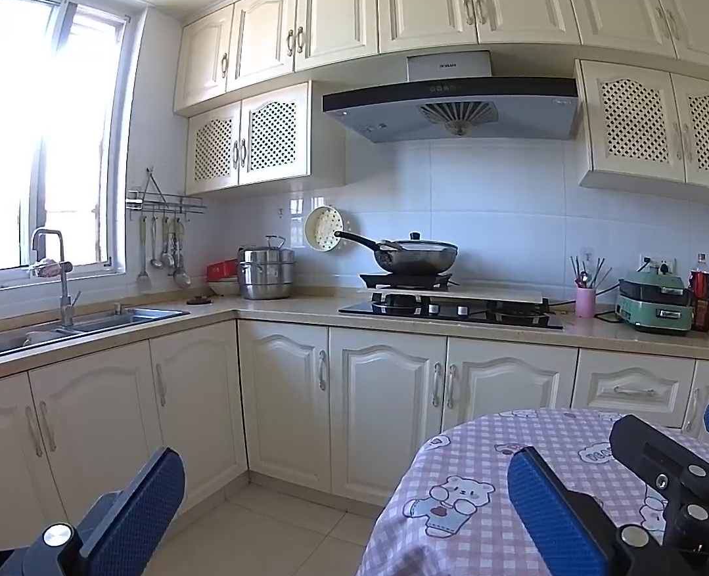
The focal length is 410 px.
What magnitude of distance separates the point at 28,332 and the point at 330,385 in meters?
1.11

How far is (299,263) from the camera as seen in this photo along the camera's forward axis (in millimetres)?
2064

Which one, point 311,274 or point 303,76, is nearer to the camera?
point 303,76

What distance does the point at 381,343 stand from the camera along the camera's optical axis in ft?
4.26

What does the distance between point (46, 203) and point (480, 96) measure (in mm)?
1763

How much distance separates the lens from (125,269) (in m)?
1.65

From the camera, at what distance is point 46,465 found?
764 mm

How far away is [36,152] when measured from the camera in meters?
1.24

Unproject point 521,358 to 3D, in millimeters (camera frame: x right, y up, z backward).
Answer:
(494, -197, -1117)

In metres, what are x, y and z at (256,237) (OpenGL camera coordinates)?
(-0.528, 0.282, -2.163)

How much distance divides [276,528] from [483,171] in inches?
66.18

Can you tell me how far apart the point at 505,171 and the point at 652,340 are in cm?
95.4

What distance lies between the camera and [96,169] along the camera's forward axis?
162.0 cm

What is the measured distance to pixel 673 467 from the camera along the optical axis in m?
0.10

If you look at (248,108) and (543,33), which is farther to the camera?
(248,108)

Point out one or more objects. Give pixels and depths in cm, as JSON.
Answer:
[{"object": "pink-checked table", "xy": [451, 567], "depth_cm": 32.1}]

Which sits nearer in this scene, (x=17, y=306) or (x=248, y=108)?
(x=17, y=306)

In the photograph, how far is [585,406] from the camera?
1038mm
